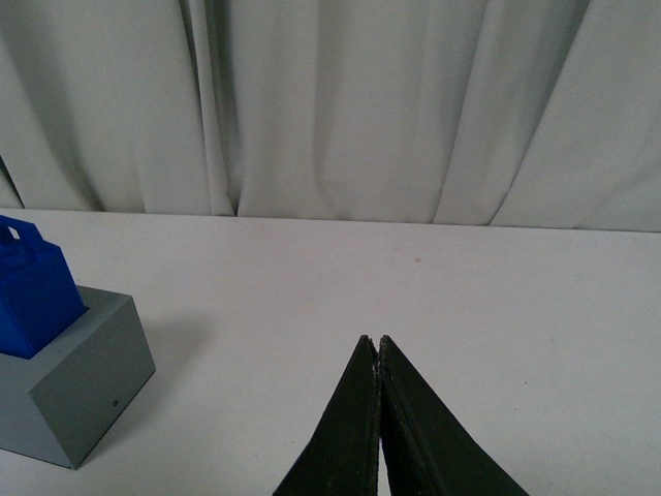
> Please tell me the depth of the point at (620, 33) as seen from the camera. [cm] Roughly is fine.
~39 cm
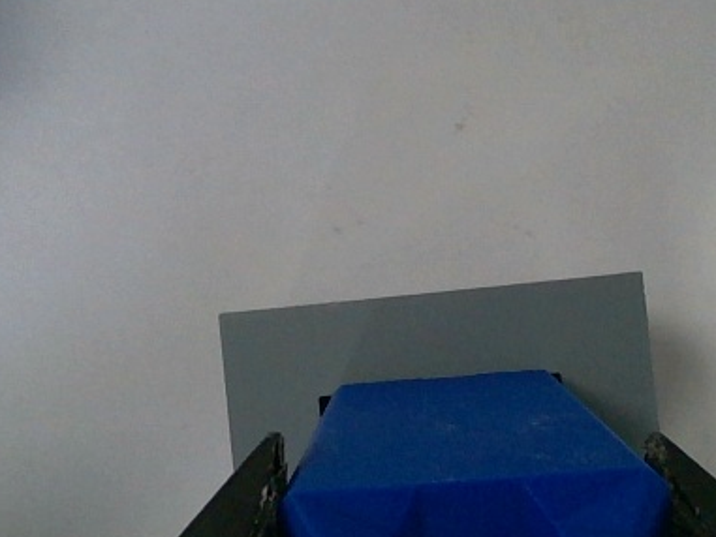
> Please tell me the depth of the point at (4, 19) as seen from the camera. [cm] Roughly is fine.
~25 cm
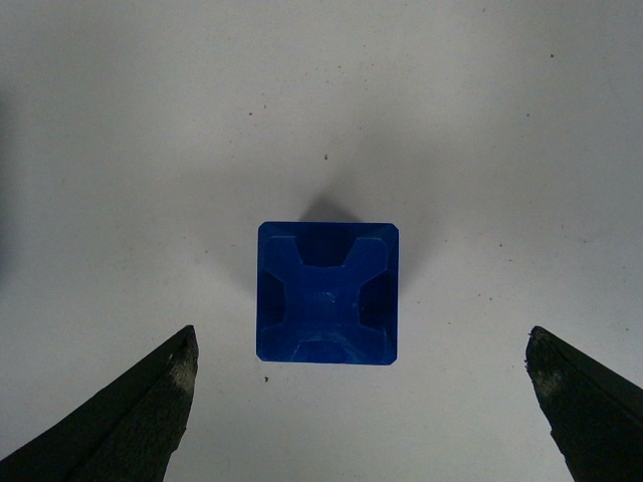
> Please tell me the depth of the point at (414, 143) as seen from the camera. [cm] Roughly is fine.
~20 cm
